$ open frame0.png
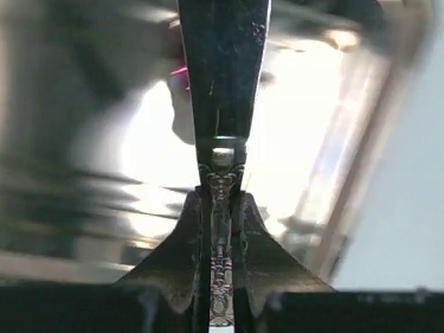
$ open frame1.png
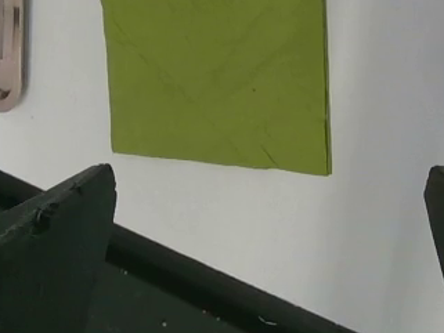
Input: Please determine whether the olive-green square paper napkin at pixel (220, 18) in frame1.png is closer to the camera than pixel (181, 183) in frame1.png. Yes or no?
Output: Yes
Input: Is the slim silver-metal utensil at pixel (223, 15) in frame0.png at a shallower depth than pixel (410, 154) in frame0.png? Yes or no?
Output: Yes
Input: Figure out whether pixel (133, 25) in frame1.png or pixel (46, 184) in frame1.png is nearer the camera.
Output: Pixel (133, 25) in frame1.png sits closer.
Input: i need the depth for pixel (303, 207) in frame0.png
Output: Around 13.0 in.
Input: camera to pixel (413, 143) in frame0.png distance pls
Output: Estimated at 12.8 in.
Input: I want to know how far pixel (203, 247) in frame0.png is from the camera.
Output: The depth is 3.9 in.
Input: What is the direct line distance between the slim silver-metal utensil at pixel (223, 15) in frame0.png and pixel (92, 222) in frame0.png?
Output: Around 9.2 in, point to point.
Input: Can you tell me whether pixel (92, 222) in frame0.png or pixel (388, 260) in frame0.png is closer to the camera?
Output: Pretty sure it's pixel (92, 222) in frame0.png.
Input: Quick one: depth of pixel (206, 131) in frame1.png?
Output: Looks like 16.0 in.
